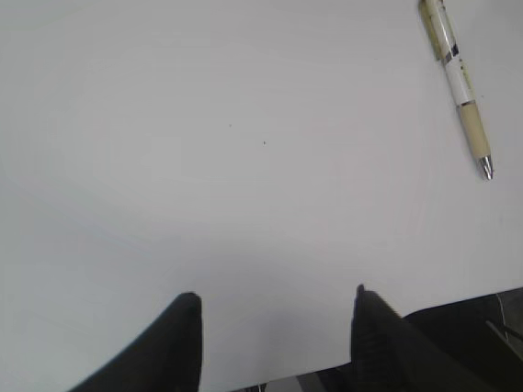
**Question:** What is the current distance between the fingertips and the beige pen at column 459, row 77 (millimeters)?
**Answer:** 256

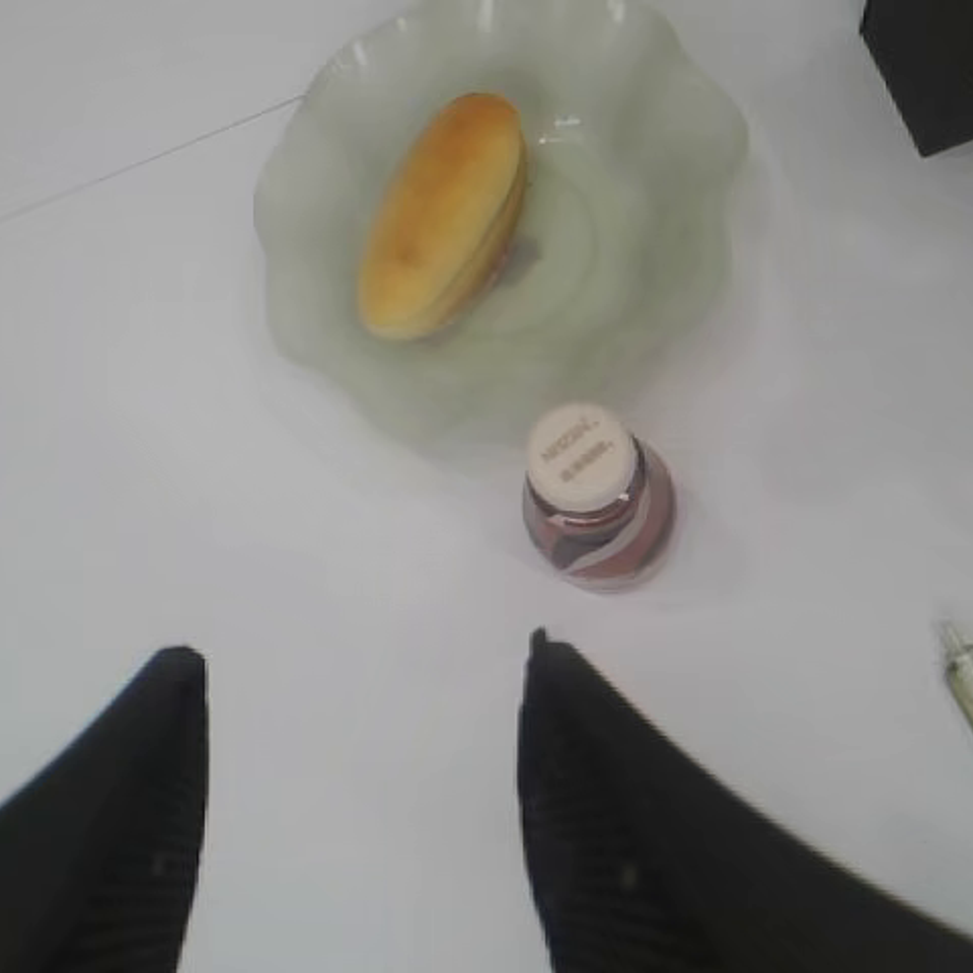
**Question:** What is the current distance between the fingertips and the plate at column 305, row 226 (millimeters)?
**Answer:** 389

